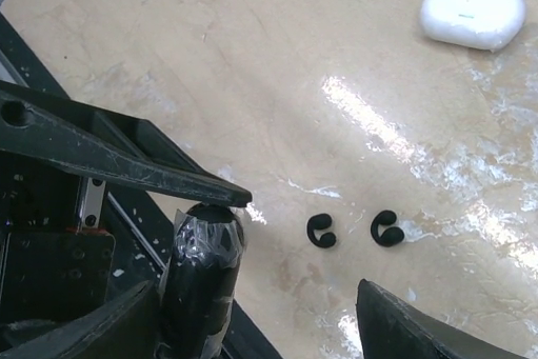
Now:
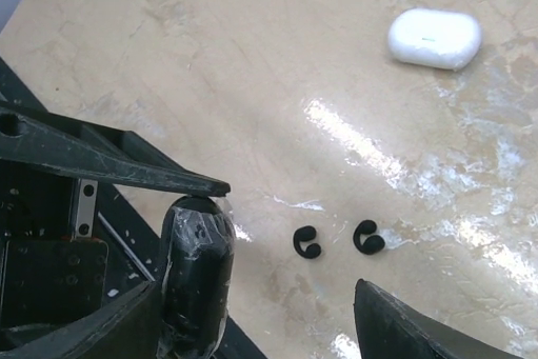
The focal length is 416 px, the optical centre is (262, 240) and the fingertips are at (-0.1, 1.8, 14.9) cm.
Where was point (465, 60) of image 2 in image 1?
[505, 40]
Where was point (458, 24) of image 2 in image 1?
[500, 0]
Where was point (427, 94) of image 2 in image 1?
[460, 76]
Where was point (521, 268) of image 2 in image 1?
out of view
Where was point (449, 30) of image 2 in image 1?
[489, 5]
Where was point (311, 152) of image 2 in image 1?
[329, 134]
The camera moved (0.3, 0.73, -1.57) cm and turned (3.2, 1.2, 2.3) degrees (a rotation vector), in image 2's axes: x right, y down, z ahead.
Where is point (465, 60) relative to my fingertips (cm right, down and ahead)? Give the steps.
Same point in image 1: (505, 40)
Lens distortion: small
With the camera's turn undone = (505, 40) rotated by (-3.2, -1.2, -2.3) degrees = (480, 61)
Disparity in x = 480 − 465 = 15 px
Pixels from centre = 480 − 262 = 218 px
Depth = (focal length × move right − pixels from centre × move ahead) / disparity = (416 × 0.3 − 218 × (-1.57)) / 15 = (124.8 − (-342.26)) / 15 = 467.06 / 15 = 31.1 cm
Right of the camera ≈ 15.5 cm
Down from the camera ≈ -13.6 cm
Offset = (right, down, depth) − fingertips = (15.5, -13.6, 31.1) − (-0.1, 1.8, 14.9) = (15.6, -15.4, 16.2) cm
Between the fingers? no
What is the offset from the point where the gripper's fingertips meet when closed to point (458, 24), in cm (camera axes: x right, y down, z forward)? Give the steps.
Same point in image 1: (500, 0)
Lens distortion: small
With the camera's turn undone = (500, 0) rotated by (-3.2, -1.2, -2.3) degrees = (473, 24)
Disparity in x = 473 − 458 = 15 px
Pixels from centre = 473 − 262 = 211 px
Depth = (focal length × move right − pixels from centre × move ahead) / disparity = (416 × 0.3 − 211 × (-1.57)) / 15 = (124.8 − (-331.27)) / 15 = 456.07 / 15 = 30.4 cm
Right of the camera ≈ 14.6 cm
Down from the camera ≈ -16.0 cm
Offset = (right, down, depth) − fingertips = (14.6, -16.0, 30.4) − (-0.1, 1.8, 14.9) = (14.7, -17.8, 15.5) cm
Between the fingers? no
